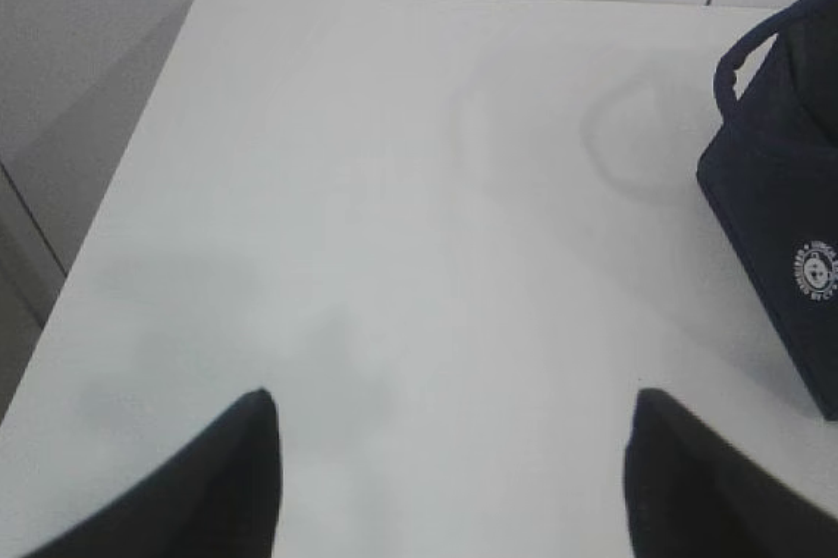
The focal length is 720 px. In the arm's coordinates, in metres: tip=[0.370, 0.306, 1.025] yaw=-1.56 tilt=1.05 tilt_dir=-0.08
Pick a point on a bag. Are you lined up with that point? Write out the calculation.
Bag: pixel (828, 260)
Where the gripper would land if lowered vertically: below the picture
Offset right in the picture: about 0.200 m
Offset up in the picture: about 0.166 m
Picture right, in the arm's axes = (cos(yaw), sin(yaw)) = (cos(-1.56), sin(-1.56)) = (0.011, -1.000)
Picture up, in the arm's axes = (-sin(yaw), cos(yaw)) = (1.000, 0.011)
Move = offset right * picture right + offset up * picture up = 0.200 * (0.011, -1.000) + 0.166 * (1.000, 0.011) = (0.168, -0.198) m
New position = tip + move = (0.370, 0.306) + (0.168, -0.198) = (0.538, 0.108) m
Length of the move = sqrt(0.168^2 + (-0.198)^2) = 0.260 m
Lined up (within 0.02 m)? 0.260 >= 0.02, so no
